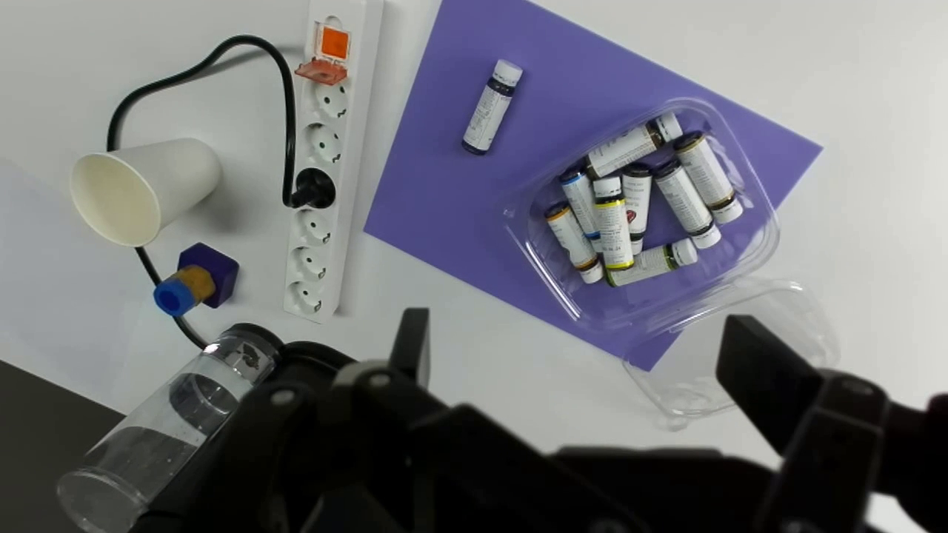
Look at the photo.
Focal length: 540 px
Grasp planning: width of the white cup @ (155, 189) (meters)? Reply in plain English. Side to side, the width of the white cup @ (155, 189) is about 0.085 m.
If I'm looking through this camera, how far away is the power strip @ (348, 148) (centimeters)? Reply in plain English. The depth of the power strip @ (348, 148) is 49.5 cm.
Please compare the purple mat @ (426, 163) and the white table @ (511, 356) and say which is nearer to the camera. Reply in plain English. Between the purple mat @ (426, 163) and the white table @ (511, 356), the lens is nearest to the purple mat.
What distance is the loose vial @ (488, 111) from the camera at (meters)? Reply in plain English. The estimated depth of the loose vial @ (488, 111) from the camera is 0.459 m.
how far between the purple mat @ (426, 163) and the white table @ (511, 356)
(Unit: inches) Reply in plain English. The actual distance between the purple mat @ (426, 163) and the white table @ (511, 356) is close to 9.0 in.
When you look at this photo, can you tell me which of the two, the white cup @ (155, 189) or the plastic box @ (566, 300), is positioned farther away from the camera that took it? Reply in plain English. As for the white cup @ (155, 189) and the plastic box @ (566, 300), the farther away is the plastic box.
